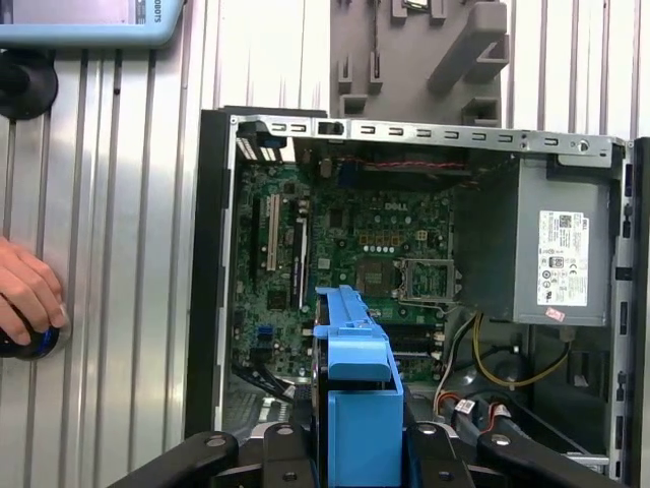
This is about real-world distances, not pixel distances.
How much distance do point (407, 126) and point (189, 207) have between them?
28.6 centimetres

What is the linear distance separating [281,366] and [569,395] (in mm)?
296

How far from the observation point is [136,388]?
1.568ft

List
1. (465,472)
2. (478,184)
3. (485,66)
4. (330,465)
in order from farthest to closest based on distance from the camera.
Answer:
1. (485,66)
2. (478,184)
3. (330,465)
4. (465,472)

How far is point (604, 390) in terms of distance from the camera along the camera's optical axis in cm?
32.5

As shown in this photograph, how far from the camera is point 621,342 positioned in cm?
32.0

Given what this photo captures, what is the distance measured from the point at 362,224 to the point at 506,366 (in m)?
0.24

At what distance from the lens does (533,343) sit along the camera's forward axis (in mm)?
472

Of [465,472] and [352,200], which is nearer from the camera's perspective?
[465,472]

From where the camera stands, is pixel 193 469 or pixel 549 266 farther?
pixel 549 266

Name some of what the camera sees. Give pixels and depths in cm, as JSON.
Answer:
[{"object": "power supply", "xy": [559, 255], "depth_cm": 33.0}]

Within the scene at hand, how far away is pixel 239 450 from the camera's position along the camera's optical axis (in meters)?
0.11

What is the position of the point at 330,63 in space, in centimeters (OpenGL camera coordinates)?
(1.0, 22.3, -48.3)

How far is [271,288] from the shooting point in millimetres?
462

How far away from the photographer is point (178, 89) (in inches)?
19.03

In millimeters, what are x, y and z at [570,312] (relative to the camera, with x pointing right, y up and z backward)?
(204, -53, -329)

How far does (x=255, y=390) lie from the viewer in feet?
1.50

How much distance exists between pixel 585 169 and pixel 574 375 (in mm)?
171
